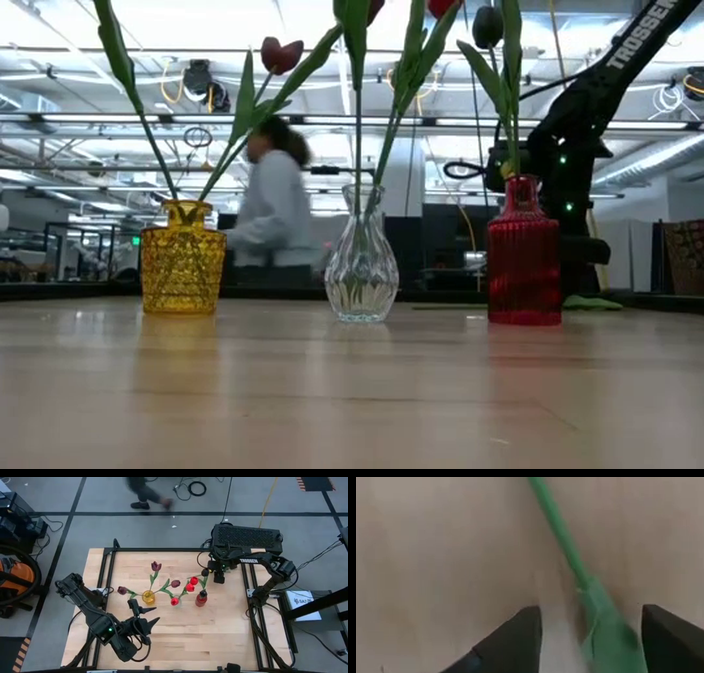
Is the spot at pixel (573, 622) more distant from the camera than 27 centimeters?
Nope.
Distance of the spot at pixel (429, 527) from camera < 20 centimeters?
Yep.
Now find how far the spot at pixel (574, 520) is from the spot at pixel (457, 489). Round it.
3 centimeters.
From this vantage point, how far off is the spot at pixel (522, 626)? Round it.
9 centimeters.
